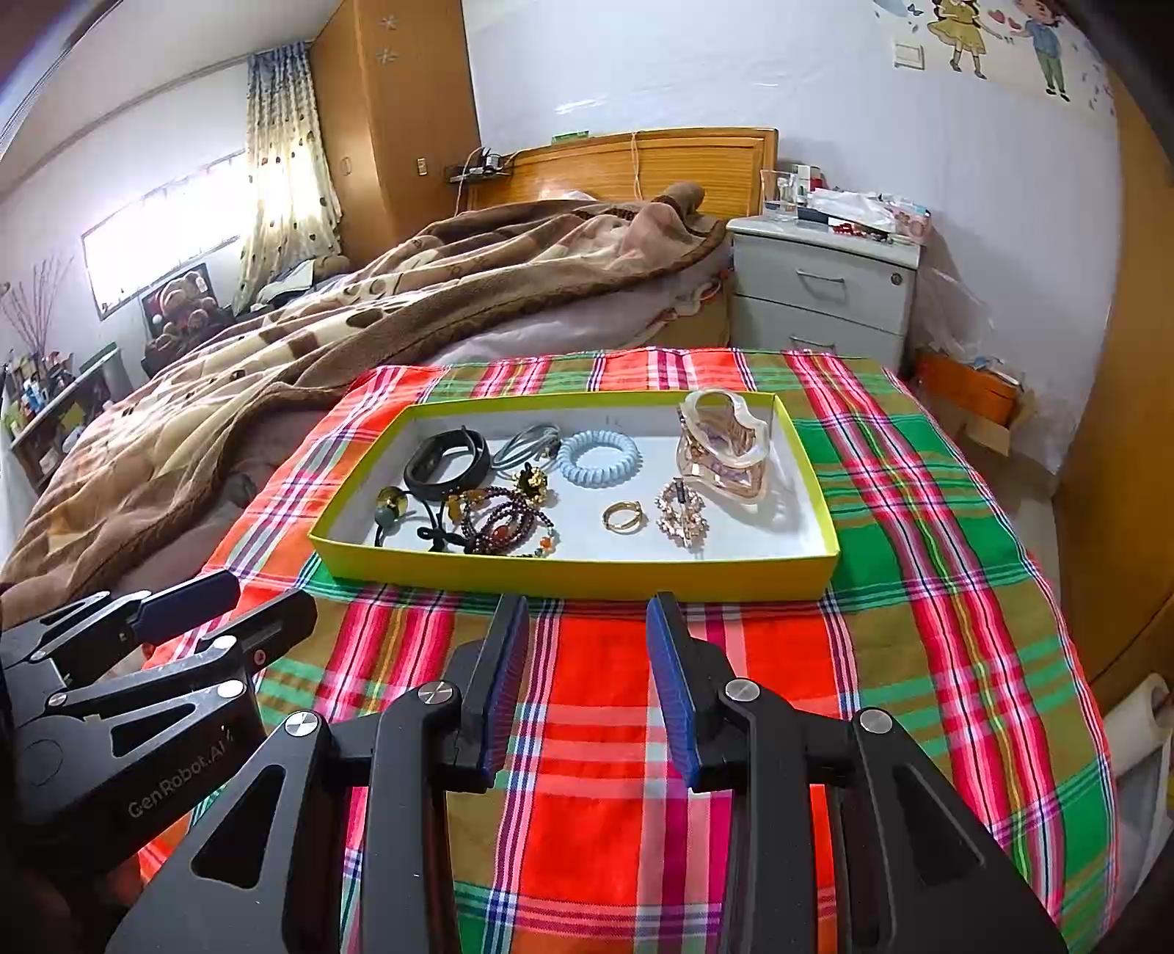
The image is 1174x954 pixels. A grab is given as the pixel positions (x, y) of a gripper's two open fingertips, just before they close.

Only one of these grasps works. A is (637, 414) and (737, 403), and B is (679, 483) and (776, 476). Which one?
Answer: B

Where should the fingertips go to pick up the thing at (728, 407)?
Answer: [[666, 440], [779, 474]]

